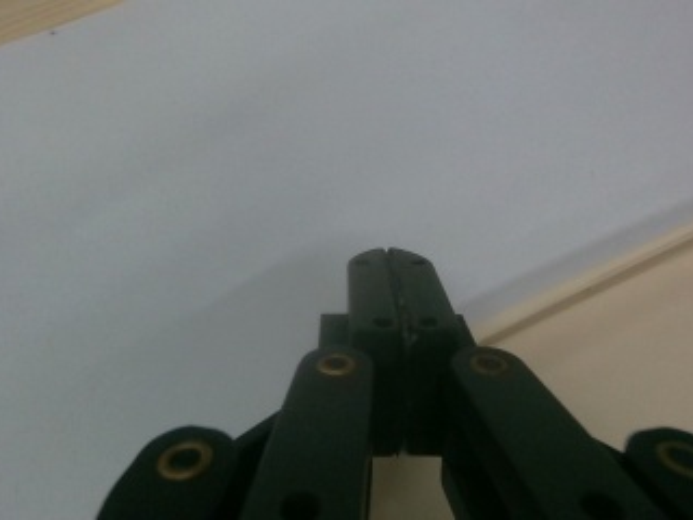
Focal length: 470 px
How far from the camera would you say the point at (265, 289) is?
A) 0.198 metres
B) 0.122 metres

B)

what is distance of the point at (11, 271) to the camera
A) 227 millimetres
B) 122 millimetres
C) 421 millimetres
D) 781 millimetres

B)

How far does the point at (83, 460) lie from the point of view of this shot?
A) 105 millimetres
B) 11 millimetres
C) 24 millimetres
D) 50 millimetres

A)

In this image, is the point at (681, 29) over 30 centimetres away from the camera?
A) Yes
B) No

B)

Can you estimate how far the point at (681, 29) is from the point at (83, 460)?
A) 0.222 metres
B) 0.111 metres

A)

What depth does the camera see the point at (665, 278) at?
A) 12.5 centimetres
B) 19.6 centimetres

A)

